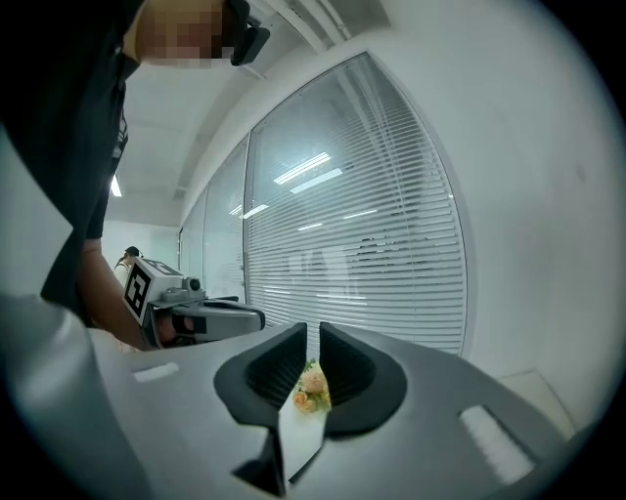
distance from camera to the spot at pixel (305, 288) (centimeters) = 67.5
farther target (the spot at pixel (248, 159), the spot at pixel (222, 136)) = spot at pixel (222, 136)
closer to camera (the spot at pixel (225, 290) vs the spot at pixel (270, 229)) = spot at pixel (270, 229)
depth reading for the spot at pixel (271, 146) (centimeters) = 90.5
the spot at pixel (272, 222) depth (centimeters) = 83.4
